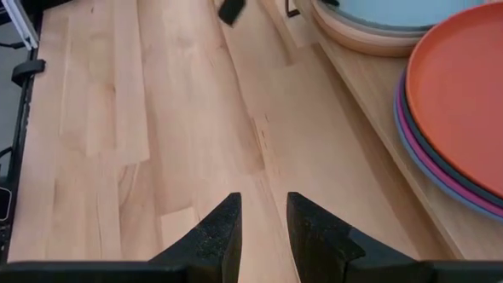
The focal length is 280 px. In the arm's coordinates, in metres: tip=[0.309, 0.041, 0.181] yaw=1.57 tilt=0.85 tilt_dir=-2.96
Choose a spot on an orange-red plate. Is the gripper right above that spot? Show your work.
Orange-red plate: at (473, 102)
Spot straight below the gripper: (290, 259)
Offset right in the picture ≈ 0.167 m
Offset up in the picture ≈ 0.113 m
Picture right, in the arm's axes = (cos(yaw), sin(yaw)) = (cos(1.57), sin(1.57)) = (0.001, 1.000)
Picture up, in the arm's axes = (-sin(yaw), cos(yaw)) = (-1.000, 0.001)
Move = offset right * picture right + offset up * picture up = 0.167 * (0.001, 1.000) + 0.113 * (-1.000, 0.001) = (-0.113, 0.167) m
Target = tip + move = (0.309, 0.041) + (-0.113, 0.167) = (0.196, 0.208) m
Length of the move = sqrt((-0.113)^2 + 0.167^2) = 0.202 m
Lined up (within 0.02 m)? 0.202 >= 0.02, so no
